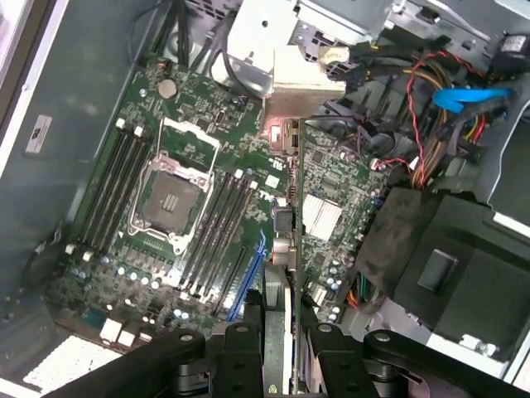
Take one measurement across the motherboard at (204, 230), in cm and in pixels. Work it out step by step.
True size: about 30.8 cm
Endpoints: (88, 184), (340, 285)
Size in pixels = sqrt((340 - 88)^2 + (285 - 184)^2) = 271 px
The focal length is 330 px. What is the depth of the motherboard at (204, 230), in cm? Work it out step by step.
Depth = focal length * true size / size in pixels = 330 * 30.8 / 271 = 37.5 cm
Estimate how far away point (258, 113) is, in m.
0.364
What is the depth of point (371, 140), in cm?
36.9
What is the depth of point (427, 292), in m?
0.249
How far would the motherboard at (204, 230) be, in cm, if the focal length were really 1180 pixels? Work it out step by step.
Depth = focal length * true size / size in pixels = 1180 * 30.8 / 271 = 134.1 cm
